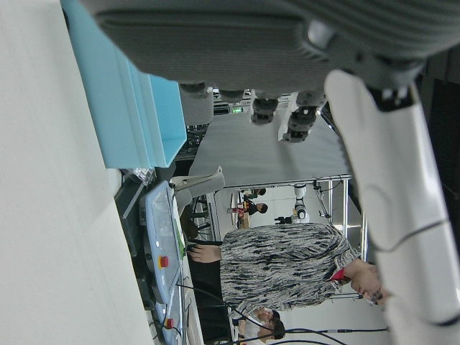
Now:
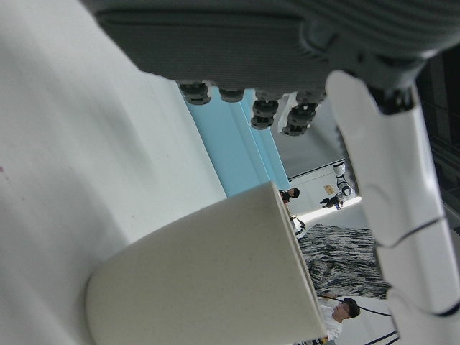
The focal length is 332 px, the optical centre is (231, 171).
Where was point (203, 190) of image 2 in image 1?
[49, 134]
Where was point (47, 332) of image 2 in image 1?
out of view
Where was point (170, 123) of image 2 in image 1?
[21, 57]
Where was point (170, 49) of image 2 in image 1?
on the gripper
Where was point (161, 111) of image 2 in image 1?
[8, 41]
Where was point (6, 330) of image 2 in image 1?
out of view
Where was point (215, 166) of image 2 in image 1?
[97, 125]
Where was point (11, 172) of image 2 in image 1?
out of view
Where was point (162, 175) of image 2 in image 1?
out of view
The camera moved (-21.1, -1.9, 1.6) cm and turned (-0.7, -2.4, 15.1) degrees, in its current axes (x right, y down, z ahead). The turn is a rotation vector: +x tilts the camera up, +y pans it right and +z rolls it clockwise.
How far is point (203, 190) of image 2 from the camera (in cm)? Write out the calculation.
Same point in image 1: (49, 134)
Lens distortion: small
Without the rotation = (49, 134) rotated by (0.7, 2.4, -15.1) degrees = (63, 177)
Shift in x = 63 - 203 = -140 px
Pixels from centre = 63 - 231 = -168 px
Depth = (focal length * move right - pixels from centre * move ahead) / shift = (332 * (-21.1) - (-168) * 1.6) / (-140) = (-7005.2 - (-268.8)) / (-140) = -6736.4 / (-140) = 48.1 cm
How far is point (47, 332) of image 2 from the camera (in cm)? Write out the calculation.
Same point in image 1: out of view, so can't triangulate
Depth: about 13.9 cm
